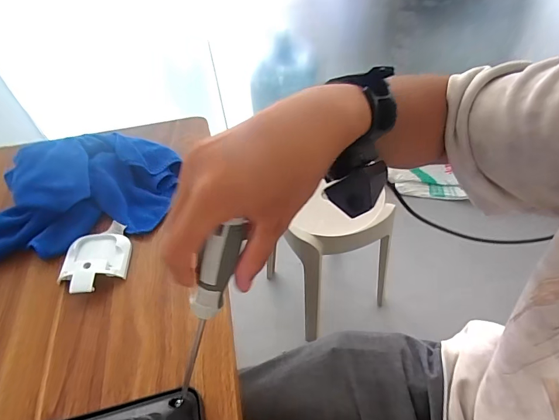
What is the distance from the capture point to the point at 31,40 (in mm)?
1509

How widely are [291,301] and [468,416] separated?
2.368ft

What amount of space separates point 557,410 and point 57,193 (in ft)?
1.775

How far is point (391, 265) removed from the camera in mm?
1157

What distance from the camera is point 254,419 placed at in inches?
18.48

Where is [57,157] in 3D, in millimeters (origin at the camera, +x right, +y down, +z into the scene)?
(-283, -65, 484)

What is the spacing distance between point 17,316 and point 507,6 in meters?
1.575

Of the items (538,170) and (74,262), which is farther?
(74,262)

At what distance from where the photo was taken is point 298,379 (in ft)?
1.616

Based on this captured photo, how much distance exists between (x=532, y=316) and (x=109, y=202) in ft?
1.513

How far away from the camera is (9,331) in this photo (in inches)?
15.16

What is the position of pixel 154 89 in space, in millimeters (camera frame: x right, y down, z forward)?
(-554, -529, 1699)

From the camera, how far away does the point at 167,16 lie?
136.6 centimetres

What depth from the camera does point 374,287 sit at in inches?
45.54

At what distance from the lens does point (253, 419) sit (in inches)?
18.48

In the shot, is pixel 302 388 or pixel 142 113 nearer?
pixel 302 388

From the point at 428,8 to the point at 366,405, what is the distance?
1.205m

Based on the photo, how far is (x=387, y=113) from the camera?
26.5 centimetres

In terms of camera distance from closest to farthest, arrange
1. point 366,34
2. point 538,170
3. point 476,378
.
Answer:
point 538,170, point 476,378, point 366,34

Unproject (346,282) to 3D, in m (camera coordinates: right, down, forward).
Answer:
(0.206, 0.226, 1.141)

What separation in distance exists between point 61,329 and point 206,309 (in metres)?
0.225

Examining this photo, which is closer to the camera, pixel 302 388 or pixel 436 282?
pixel 302 388

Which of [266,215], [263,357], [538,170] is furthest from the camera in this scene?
[263,357]
